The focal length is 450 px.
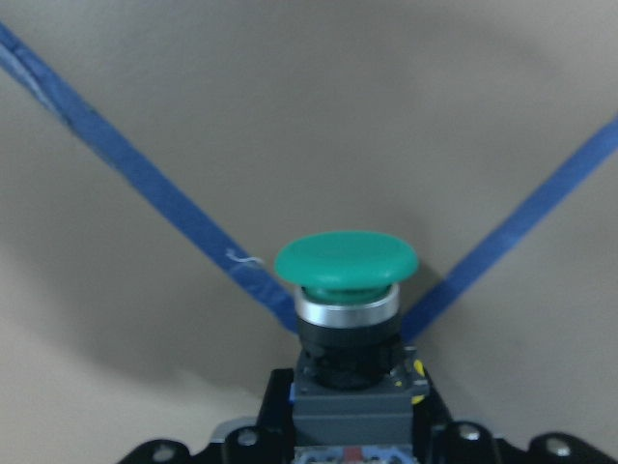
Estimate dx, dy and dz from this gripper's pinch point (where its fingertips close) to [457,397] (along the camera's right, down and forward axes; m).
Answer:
(0.042, 0.004, 0.007)

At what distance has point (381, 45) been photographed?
0.466ft

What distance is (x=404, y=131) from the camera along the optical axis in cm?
14.8

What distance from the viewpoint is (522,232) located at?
0.16m

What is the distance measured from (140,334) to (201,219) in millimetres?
45

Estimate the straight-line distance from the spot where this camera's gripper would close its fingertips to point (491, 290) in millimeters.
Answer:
64

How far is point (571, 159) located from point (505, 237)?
0.113 ft

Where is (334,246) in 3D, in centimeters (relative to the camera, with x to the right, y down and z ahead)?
(0.7, 0.4, 13.9)

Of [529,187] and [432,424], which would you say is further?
[529,187]

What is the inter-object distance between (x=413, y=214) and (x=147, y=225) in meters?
0.09

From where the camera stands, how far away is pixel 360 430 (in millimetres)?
126

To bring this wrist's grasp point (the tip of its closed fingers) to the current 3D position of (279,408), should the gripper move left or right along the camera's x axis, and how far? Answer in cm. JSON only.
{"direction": "left", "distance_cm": 2.2}

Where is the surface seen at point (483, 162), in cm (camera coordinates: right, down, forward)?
(5.8, -2.4, 15.2)

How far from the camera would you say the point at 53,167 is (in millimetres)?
141

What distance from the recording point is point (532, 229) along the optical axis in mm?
158

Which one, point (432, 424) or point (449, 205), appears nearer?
point (432, 424)

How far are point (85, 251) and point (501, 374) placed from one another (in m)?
0.15

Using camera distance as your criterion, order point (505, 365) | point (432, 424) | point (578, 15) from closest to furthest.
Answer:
1. point (432, 424)
2. point (578, 15)
3. point (505, 365)

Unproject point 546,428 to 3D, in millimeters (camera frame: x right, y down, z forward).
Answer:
(91, 76, 173)

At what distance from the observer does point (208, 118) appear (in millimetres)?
142

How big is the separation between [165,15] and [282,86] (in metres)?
0.04

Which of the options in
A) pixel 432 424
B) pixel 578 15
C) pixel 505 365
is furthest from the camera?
pixel 505 365

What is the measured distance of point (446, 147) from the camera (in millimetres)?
150

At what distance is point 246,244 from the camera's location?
150 mm

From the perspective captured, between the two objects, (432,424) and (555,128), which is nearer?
(432,424)
